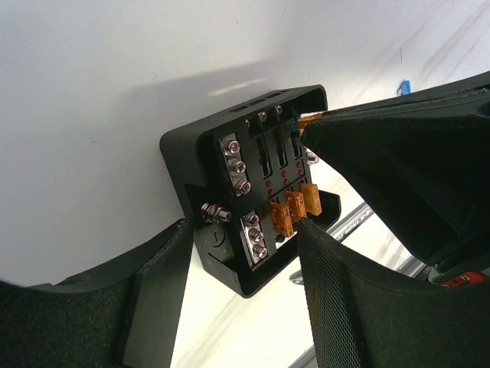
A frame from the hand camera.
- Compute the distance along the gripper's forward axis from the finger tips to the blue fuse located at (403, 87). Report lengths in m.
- The blue fuse located at (403, 87) is 0.177 m ahead.
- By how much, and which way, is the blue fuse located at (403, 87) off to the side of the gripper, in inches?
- Close to 6.4 in to the right.
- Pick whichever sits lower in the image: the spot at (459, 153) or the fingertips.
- The fingertips are lower in the image.
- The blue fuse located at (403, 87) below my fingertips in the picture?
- No.
